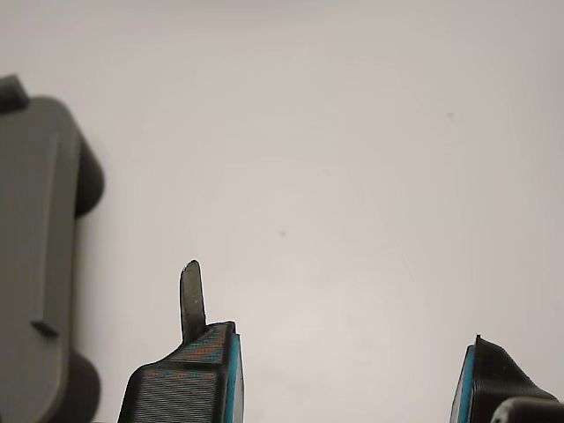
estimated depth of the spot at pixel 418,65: 0.348 metres.
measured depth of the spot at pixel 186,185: 0.320 metres.
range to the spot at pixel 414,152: 0.322 metres.
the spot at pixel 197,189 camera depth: 0.319 metres.
